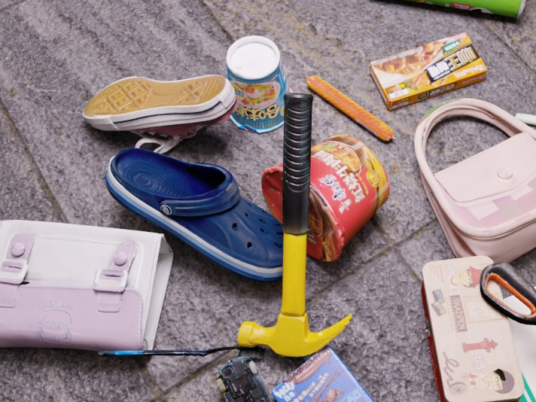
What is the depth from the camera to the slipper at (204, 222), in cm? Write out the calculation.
Opposite edges: (111, 157), (282, 261)
Physical size across the line of sight ~ 24.1 cm
Size in the image = sqrt((282 - 111)**2 + (261 - 157)**2) = 200 px
Focal length ~ 690 px
Distance = focal length * physical size / size in the image = 690 * 24.1 / 200 = 83.1 cm
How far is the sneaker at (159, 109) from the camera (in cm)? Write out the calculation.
Opposite edges: (82, 114), (235, 111)
Physical size across the line of sight ~ 20.6 cm
Size in the image = sqrt((235 - 82)**2 + (114 - 111)**2) = 153 px
Distance = focal length * physical size / size in the image = 690 * 20.6 / 153 = 92.9 cm
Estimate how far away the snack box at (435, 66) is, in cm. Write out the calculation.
Opposite edges: (378, 87), (478, 54)
Physical size across the line of sight ~ 15.2 cm
Size in the image = sqrt((478 - 378)**2 + (87 - 54)**2) = 105 px
Distance = focal length * physical size / size in the image = 690 * 15.2 / 105 = 99.9 cm
